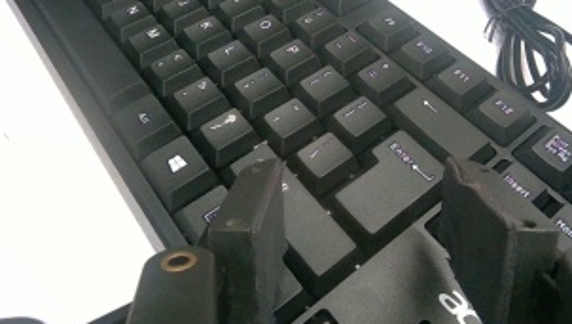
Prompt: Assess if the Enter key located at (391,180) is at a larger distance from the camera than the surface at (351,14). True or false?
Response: false

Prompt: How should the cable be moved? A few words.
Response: Gently, without pulling it tight

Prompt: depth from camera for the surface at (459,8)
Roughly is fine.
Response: 20 centimeters

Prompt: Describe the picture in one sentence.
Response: Two dark gripper fingers are held over a black computer keyboard on a white surface, with a coiled black cable near the top right corner.

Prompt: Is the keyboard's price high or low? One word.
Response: Unknown

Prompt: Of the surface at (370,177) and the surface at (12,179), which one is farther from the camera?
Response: the surface at (12,179)

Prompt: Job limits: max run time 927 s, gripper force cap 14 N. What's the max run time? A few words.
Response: 927 s

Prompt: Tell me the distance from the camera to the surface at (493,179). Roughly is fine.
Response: 8 centimeters

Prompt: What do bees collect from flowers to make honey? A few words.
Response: Nectar

